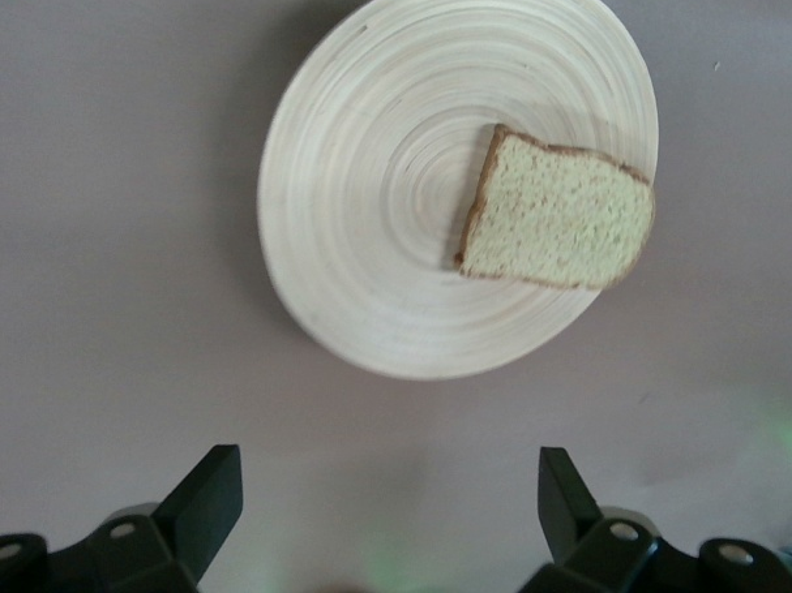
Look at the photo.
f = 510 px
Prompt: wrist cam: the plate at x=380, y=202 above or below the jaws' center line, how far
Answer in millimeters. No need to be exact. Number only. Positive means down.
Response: -105

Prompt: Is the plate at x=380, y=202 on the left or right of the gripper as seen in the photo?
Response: left

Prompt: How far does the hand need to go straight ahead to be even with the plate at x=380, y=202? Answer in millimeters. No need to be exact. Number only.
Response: 217

